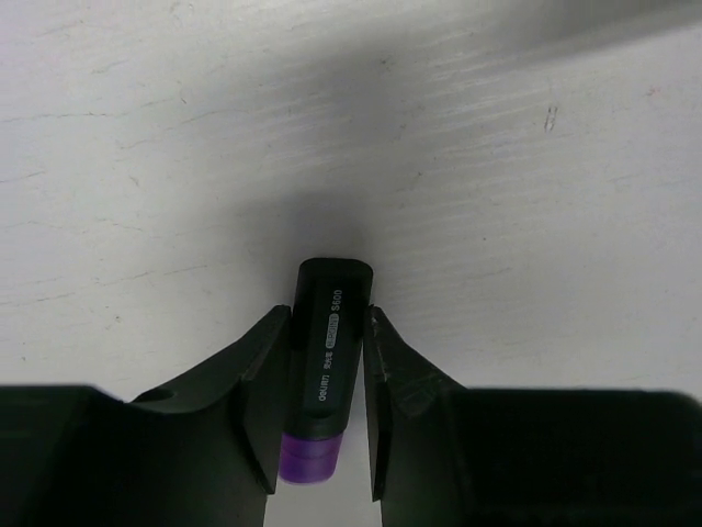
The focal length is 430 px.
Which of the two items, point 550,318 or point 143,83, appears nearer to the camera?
point 143,83

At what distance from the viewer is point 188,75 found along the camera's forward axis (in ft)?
0.377

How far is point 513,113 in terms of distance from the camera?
0.117 meters

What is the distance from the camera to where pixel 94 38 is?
111 millimetres

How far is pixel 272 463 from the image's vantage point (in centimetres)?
10.5

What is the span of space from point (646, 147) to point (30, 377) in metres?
0.238

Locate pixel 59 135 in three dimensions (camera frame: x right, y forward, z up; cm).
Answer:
(-8.3, 12.5, 3.9)

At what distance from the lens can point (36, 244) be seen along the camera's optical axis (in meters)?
0.144

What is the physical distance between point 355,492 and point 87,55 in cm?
20.9

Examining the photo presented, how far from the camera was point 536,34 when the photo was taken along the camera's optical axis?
107 millimetres

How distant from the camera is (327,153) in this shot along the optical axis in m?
0.125

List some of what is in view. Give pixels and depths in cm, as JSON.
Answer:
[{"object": "marker", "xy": [327, 363], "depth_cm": 14.6}]

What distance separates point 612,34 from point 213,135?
10.8 centimetres

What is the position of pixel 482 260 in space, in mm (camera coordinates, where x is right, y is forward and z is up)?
(46, 142, 2)

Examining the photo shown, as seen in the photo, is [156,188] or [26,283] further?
[26,283]

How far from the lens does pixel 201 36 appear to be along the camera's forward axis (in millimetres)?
110

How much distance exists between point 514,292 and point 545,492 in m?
0.127

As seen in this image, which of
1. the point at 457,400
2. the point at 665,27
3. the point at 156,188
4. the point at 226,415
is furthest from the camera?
the point at 156,188
